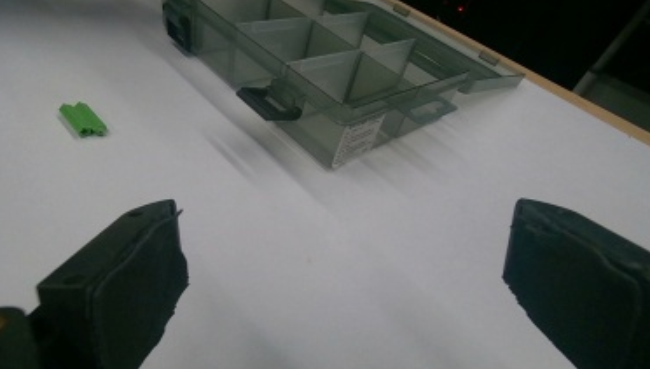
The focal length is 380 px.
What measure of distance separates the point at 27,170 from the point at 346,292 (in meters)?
0.15

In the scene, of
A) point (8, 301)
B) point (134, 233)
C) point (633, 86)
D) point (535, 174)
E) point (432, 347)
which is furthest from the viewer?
point (633, 86)

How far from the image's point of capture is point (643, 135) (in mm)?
418

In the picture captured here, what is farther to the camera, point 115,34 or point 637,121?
point 637,121

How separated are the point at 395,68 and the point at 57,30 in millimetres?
241

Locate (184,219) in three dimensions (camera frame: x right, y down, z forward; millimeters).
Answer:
(-63, 16, 168)

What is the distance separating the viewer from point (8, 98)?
195 mm

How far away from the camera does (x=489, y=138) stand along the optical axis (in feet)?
0.95

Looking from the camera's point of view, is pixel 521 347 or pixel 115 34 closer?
pixel 521 347

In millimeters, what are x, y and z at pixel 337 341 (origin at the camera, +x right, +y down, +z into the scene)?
(5, 60, 145)

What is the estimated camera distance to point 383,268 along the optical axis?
0.577ft

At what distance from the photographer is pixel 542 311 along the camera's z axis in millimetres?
82

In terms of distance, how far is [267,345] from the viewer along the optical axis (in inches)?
5.38

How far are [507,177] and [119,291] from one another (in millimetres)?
252

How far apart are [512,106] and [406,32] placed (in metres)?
0.13

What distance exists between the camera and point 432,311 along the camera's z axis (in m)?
0.17

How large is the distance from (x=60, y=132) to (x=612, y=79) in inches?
69.13

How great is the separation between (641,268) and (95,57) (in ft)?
0.94

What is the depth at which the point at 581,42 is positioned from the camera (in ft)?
4.83

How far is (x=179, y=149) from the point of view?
20.0cm

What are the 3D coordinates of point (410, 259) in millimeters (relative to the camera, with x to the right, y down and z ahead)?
(41, 36, 184)

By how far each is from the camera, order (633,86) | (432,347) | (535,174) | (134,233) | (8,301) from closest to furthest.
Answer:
(134,233)
(8,301)
(432,347)
(535,174)
(633,86)
